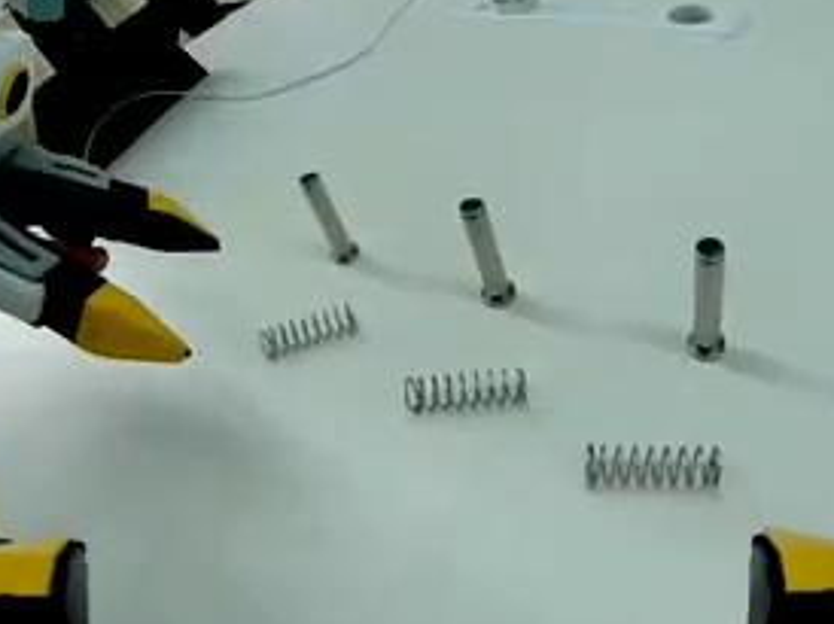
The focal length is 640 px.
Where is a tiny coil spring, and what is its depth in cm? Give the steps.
Position in the image: (458, 391)
Opposite edges: (405, 394), (527, 388)
Span in pixels = sqrt((527 - 405)**2 + (394 - 388)**2) = 122 px
Physical span ~ 5.3 cm
Depth = focal length * physical span / span in pixels = 640 * 5.3 / 122 = 27.8 cm
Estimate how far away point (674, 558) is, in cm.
19.0
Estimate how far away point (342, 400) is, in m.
0.290
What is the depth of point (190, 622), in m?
0.218
